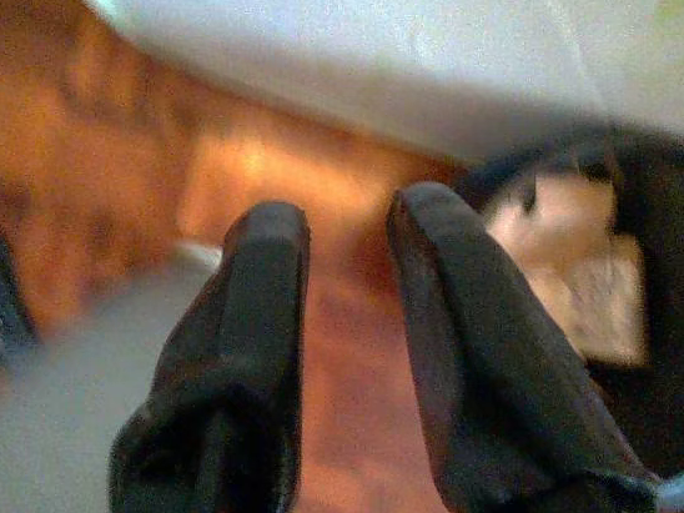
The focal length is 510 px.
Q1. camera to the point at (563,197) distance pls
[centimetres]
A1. Around 42.6 cm.

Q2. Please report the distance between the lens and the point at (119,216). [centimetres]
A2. The point at (119,216) sits about 65.7 cm away.

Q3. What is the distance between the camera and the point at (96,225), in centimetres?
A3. I'd say 65.6 cm.

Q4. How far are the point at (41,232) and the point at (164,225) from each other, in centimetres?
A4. Roughly 15.7 cm.

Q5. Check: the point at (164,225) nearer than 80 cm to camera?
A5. Yes

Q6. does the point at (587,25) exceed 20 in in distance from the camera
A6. No

